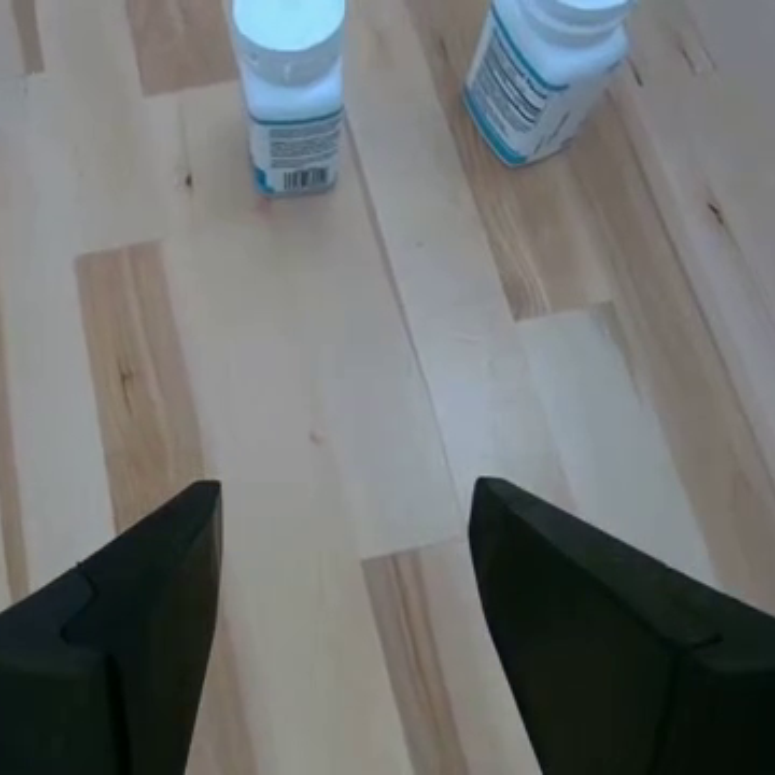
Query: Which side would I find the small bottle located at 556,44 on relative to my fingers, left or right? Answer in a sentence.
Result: The answer is right.
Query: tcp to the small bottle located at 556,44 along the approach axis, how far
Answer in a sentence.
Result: That'd be 18.2 centimeters.
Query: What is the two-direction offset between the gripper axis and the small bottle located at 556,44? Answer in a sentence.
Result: Move the gripper 8.7 centimeters to the right and 8.5 centimeters up.
